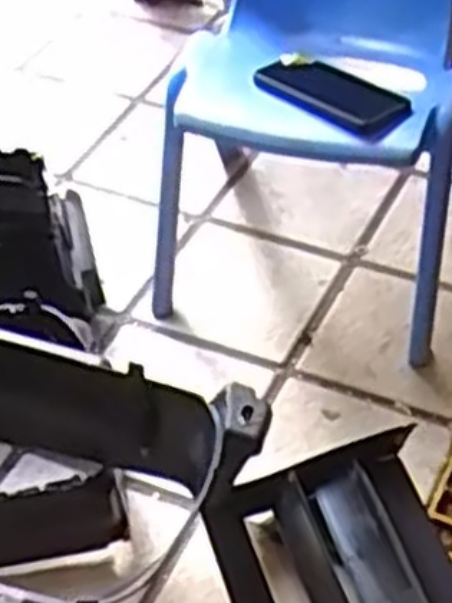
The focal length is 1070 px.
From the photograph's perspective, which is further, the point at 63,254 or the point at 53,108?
the point at 53,108

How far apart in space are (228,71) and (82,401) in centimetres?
42.8

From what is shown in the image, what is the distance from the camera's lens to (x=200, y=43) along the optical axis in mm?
1253

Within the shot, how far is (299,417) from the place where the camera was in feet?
3.883

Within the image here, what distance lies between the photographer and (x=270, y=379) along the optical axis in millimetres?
1231

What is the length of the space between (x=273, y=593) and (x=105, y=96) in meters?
0.943

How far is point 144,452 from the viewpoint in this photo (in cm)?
98.2

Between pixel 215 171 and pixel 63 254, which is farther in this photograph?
pixel 215 171

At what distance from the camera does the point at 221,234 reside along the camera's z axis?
1.434 m

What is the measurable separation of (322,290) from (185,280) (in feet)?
0.563

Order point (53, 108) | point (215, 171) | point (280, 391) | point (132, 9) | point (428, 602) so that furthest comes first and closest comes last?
point (132, 9), point (53, 108), point (215, 171), point (280, 391), point (428, 602)

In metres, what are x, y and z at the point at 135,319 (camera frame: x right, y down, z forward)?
(-0.108, 0.023, 1.303)

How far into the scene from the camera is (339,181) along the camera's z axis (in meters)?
1.486

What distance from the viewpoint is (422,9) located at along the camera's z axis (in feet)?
4.096

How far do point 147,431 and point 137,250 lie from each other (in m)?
0.546

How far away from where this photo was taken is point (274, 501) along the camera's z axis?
1032 millimetres

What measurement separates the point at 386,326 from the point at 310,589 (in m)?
0.386

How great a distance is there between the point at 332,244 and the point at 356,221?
53 mm

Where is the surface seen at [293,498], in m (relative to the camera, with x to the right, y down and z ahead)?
(0.066, 0.192, 1.026)

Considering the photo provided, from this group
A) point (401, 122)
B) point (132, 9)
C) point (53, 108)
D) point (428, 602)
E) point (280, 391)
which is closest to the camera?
point (428, 602)

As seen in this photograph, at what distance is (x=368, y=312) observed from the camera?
130.3 centimetres

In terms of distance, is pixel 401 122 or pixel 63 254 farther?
pixel 63 254

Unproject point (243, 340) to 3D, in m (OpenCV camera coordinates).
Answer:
(0.021, 0.047, 1.262)
